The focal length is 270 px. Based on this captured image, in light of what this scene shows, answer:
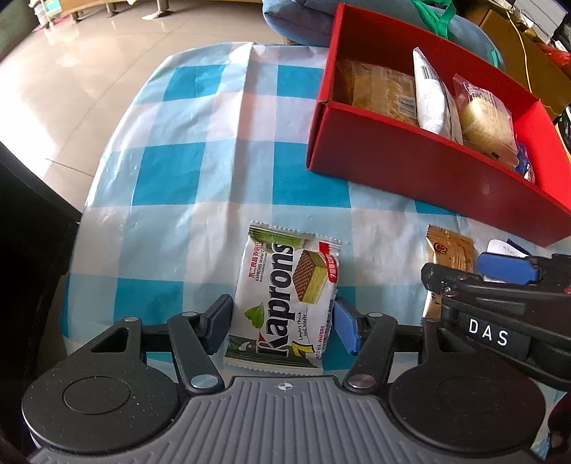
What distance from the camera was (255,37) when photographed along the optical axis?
25.78 inches

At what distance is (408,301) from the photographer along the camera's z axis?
0.169 m

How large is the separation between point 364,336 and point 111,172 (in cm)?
22.5

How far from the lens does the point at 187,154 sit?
0.193 meters

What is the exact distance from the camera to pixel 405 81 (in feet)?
0.637

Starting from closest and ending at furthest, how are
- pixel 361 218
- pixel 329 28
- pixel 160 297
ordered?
pixel 160 297 < pixel 361 218 < pixel 329 28

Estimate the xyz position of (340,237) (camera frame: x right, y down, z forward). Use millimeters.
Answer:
(37, -3, 180)

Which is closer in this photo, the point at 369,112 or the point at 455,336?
the point at 455,336

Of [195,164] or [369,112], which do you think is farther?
[195,164]

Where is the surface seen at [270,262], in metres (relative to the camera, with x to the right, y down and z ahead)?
(-0.008, 0.012, 0.148)

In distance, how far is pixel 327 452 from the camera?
0.038 metres

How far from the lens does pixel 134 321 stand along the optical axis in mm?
87

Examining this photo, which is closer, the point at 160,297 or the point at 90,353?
the point at 90,353

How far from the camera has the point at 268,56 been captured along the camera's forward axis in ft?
0.770

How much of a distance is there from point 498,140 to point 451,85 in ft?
0.329

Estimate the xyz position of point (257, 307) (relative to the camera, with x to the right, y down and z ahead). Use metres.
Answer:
(-0.015, 0.036, 0.141)

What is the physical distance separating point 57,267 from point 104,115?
46.2cm

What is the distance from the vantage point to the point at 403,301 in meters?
0.169

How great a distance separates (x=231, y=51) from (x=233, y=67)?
0.038 metres

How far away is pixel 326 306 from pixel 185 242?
10.1 cm

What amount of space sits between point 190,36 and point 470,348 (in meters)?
0.987

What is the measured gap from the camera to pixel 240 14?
2.302ft

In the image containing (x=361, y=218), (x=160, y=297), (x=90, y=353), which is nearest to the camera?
(x=90, y=353)
